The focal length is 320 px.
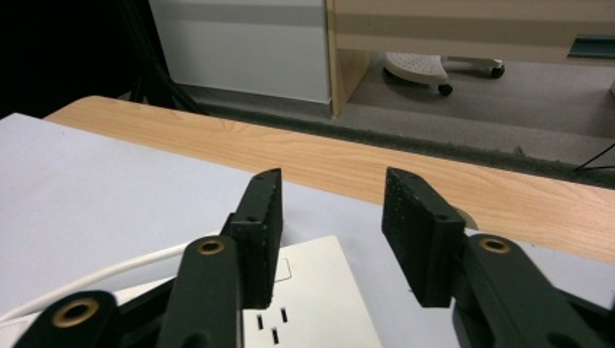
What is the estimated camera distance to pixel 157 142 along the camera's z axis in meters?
0.383

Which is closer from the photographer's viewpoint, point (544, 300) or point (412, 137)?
point (544, 300)

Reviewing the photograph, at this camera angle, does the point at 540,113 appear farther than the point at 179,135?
Yes

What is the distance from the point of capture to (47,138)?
373 millimetres

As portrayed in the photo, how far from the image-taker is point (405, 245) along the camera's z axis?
91mm

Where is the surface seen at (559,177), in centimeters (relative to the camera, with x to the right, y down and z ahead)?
(89.5, 1.4, 111.0)

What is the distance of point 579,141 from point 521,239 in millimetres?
1373

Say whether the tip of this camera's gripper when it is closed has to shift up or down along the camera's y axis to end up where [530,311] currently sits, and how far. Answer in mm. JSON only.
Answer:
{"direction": "down", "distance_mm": 16}

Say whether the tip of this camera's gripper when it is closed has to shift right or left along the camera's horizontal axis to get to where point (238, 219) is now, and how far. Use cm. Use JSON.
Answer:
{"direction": "left", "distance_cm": 2.5}

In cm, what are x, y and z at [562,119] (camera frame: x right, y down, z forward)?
(110.2, -23.3, 135.0)

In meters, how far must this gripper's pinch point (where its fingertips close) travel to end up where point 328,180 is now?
0.192

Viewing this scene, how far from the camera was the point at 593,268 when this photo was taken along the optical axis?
191mm

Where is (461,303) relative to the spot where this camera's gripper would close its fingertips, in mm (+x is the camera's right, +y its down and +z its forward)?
(26, 23, -42)

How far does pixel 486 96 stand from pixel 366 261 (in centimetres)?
163.6

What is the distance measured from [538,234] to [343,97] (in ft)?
4.462

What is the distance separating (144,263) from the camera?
7.86 inches

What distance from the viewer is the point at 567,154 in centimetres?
119.1

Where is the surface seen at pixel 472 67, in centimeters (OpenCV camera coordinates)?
(93.5, -60.1, 177.4)

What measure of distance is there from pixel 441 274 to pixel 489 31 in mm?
1259

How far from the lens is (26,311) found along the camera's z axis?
19.7 centimetres

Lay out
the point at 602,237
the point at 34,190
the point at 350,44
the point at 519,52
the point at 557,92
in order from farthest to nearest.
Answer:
the point at 557,92
the point at 350,44
the point at 519,52
the point at 34,190
the point at 602,237

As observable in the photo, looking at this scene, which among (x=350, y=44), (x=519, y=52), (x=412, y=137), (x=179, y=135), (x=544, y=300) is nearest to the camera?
(x=544, y=300)

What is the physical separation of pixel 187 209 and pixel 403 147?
116.7 cm

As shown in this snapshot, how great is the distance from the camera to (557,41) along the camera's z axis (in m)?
1.007

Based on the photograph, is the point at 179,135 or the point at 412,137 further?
the point at 412,137

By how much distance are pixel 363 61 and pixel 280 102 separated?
0.539 meters

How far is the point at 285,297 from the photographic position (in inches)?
6.70
